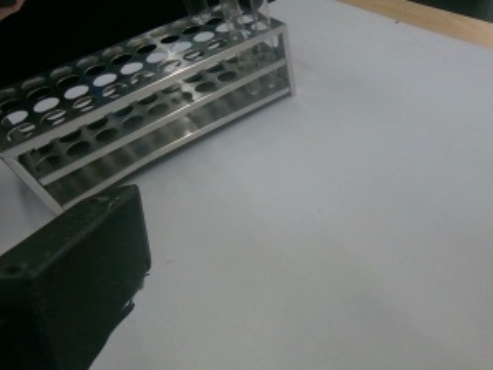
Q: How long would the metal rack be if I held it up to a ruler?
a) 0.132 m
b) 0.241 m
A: b
